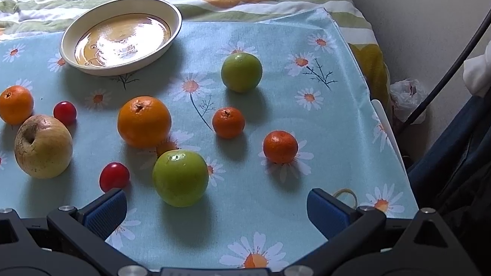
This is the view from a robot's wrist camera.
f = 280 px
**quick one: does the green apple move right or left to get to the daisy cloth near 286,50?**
Right.

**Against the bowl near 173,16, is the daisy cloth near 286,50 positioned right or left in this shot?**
Right.

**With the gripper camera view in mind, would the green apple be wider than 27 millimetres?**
Yep.

